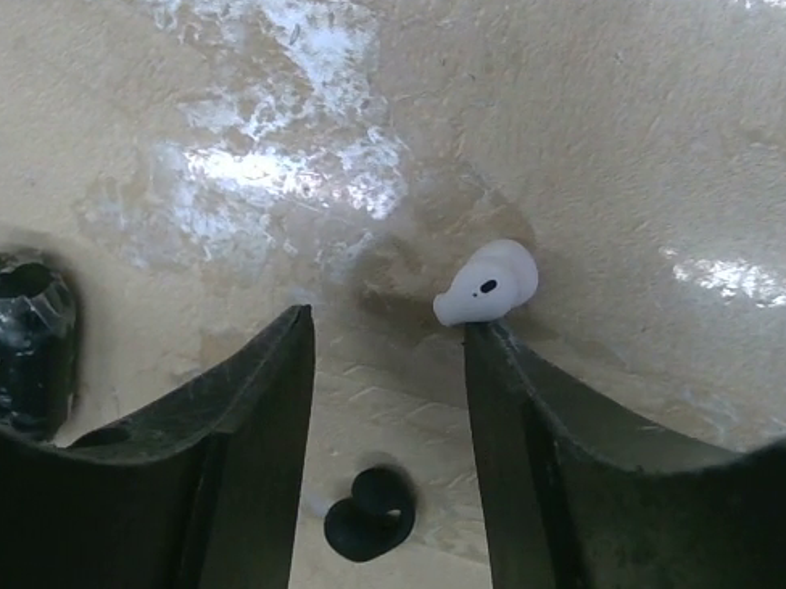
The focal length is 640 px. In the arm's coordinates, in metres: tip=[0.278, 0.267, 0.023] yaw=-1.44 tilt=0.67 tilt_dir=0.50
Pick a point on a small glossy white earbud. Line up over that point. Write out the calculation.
Small glossy white earbud: pixel (498, 277)
Spot straight below the gripper: (401, 303)
Gap right in the picture ~ 0.026 m
Gap up in the picture ~ 0.012 m
Picture right, in the arm's axes = (cos(yaw), sin(yaw)) = (cos(-1.44), sin(-1.44)) = (0.130, -0.991)
Picture up, in the arm's axes = (-sin(yaw), cos(yaw)) = (0.991, 0.130)
Move = gap right * picture right + gap up * picture up = 0.026 * (0.130, -0.991) + 0.012 * (0.991, 0.130) = (0.015, -0.024) m
New position = tip + move = (0.278, 0.267) + (0.015, -0.024) = (0.293, 0.243) m
Distance to move = sqrt(0.015**2 + (-0.024)**2) = 0.028 m
Lined up before moving (within 0.02 m)? 0.028 >= 0.02, so no
